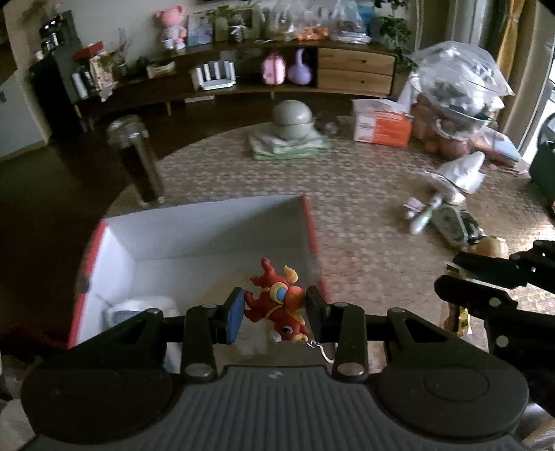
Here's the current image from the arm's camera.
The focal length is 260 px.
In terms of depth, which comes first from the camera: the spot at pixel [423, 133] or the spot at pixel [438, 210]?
spot at pixel [438, 210]
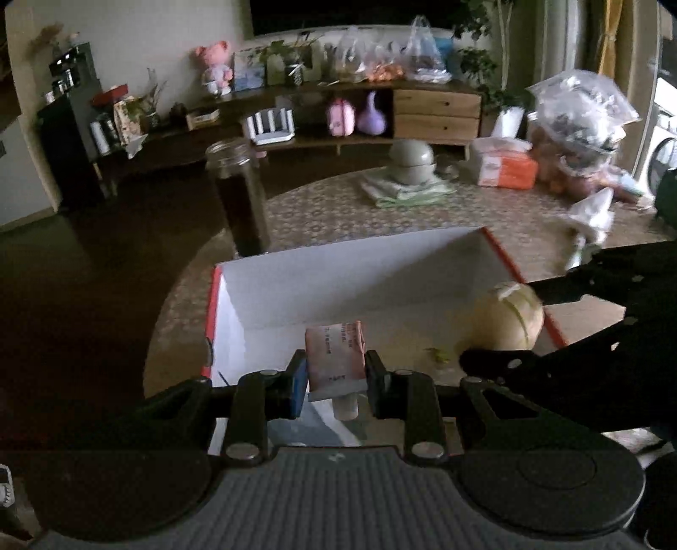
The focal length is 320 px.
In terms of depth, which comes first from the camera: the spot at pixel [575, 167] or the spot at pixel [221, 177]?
spot at pixel [221, 177]
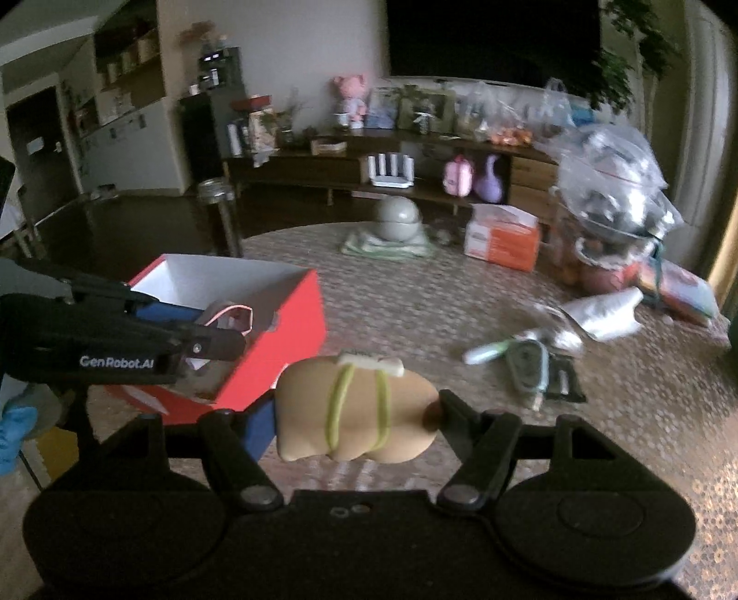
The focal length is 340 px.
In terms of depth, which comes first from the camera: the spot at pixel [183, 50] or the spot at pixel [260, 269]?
spot at pixel [260, 269]
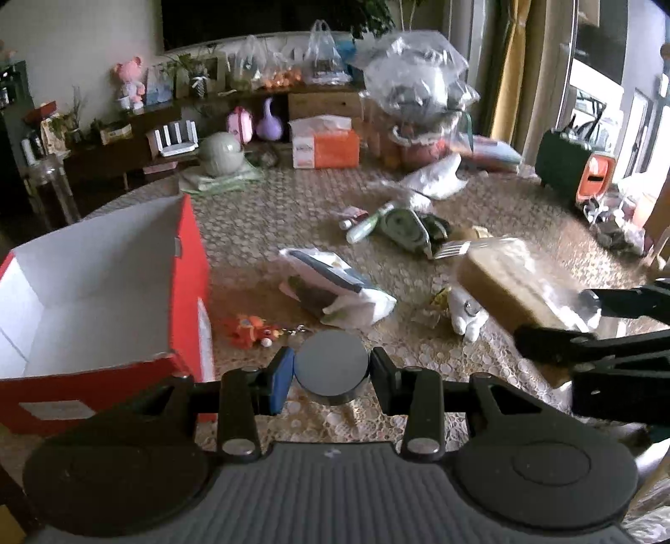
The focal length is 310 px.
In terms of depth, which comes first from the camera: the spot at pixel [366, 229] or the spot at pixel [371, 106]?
spot at pixel [366, 229]
